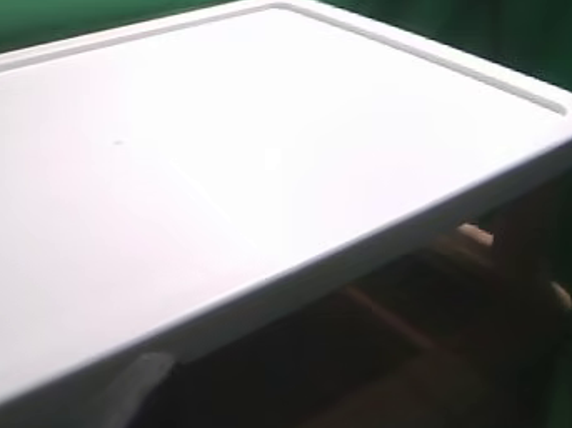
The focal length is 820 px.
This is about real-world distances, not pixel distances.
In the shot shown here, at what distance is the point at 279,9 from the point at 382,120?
185 mm

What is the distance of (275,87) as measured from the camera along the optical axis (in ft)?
1.324

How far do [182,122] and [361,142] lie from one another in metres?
0.081

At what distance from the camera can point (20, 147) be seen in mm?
348

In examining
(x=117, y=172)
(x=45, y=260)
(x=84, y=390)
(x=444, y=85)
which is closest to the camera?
(x=84, y=390)

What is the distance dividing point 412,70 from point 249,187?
15.0 centimetres

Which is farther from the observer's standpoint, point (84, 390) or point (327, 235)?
point (327, 235)

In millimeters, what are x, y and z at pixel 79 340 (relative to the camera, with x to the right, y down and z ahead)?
(-57, 35, 236)

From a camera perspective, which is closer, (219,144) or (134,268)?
(134,268)

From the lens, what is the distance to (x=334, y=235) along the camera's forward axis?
279 millimetres

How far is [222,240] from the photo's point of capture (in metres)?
0.280

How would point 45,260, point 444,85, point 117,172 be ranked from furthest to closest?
point 444,85, point 117,172, point 45,260

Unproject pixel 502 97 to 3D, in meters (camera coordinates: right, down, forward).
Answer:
(0.105, -0.057, 0.389)

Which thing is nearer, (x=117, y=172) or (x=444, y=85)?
(x=117, y=172)

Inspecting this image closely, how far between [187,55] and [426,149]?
0.537 feet

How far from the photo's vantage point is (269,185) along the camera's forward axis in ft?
1.032

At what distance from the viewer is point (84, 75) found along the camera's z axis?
0.416 meters

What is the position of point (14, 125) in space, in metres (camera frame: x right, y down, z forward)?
(-0.115, -0.038, 0.365)

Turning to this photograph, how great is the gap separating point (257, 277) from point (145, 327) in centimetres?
3.8

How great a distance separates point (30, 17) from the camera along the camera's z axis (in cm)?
57.7

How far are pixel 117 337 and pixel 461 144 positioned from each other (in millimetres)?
172

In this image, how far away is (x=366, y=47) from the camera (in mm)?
456

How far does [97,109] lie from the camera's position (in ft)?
1.248
